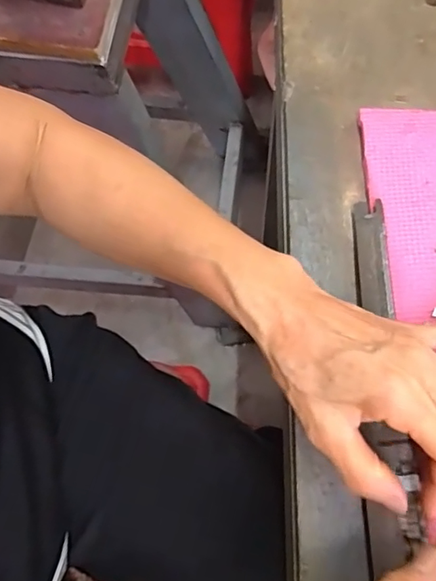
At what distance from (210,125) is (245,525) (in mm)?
844

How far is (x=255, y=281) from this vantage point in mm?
281

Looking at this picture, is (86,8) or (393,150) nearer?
(393,150)

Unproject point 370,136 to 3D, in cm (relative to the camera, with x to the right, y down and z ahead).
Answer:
(11.7, -11.8, 36.7)

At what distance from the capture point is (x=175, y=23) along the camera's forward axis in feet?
2.47

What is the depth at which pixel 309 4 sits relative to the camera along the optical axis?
0.42 meters

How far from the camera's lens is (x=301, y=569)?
303mm

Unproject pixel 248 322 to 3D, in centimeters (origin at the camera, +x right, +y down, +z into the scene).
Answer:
(1.9, 1.5, 28.1)

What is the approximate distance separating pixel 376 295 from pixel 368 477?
11.4 centimetres

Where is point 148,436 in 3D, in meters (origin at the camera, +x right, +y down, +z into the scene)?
(-0.050, 0.109, 0.425)

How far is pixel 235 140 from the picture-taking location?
1.02m

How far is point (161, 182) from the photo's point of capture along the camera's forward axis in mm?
327

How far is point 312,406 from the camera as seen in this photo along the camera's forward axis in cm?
26.5

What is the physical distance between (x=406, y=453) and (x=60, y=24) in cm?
45.5

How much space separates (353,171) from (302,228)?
61 mm

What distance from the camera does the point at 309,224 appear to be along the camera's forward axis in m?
0.36

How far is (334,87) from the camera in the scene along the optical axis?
0.40 meters

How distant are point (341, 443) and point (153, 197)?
176 millimetres

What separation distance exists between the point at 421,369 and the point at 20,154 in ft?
0.84
